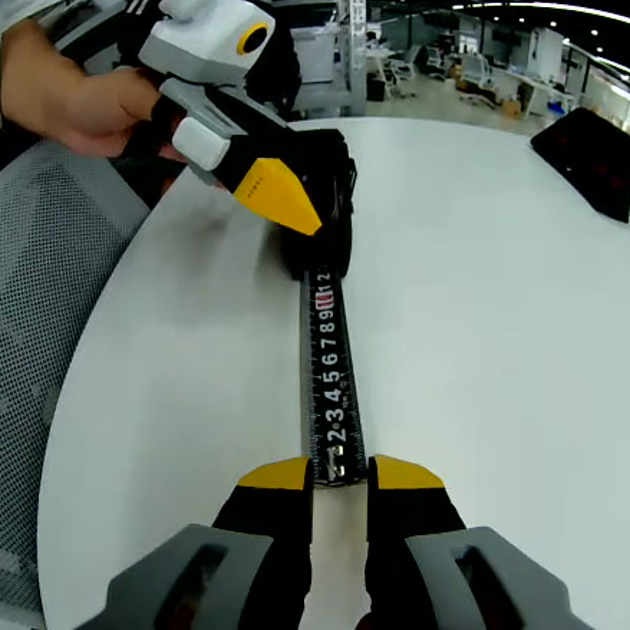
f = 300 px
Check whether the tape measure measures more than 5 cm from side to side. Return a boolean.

false

